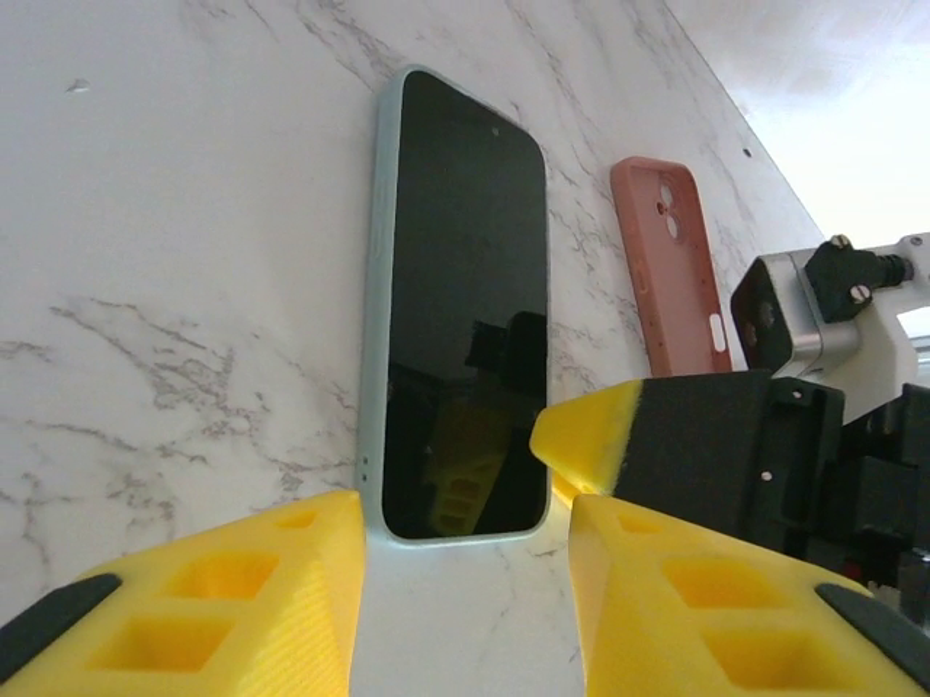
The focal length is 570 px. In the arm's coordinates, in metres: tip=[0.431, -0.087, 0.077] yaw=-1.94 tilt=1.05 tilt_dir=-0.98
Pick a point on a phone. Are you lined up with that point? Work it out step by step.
Phone: at (457, 296)
Where the gripper would land if it went straight down: (282, 514)
Error right in the image ≈ 0.046 m
Error up in the image ≈ 0.066 m
Image right, in the arm's axes = (cos(yaw), sin(yaw)) = (cos(-1.94), sin(-1.94)) = (-0.361, -0.933)
Image up, in the arm's axes = (-sin(yaw), cos(yaw)) = (0.933, -0.361)
Move = error right · image right + error up · image up = 0.046 · (-0.361, -0.933) + 0.066 · (0.933, -0.361) = (0.045, -0.067) m
Target = tip + move = (0.431, -0.087) + (0.045, -0.067) = (0.476, -0.154) m
Length of the move = √(0.045² + (-0.067)²) = 0.081 m
Lined up (within 0.02 m)? 0.081 ≥ 0.02, so no
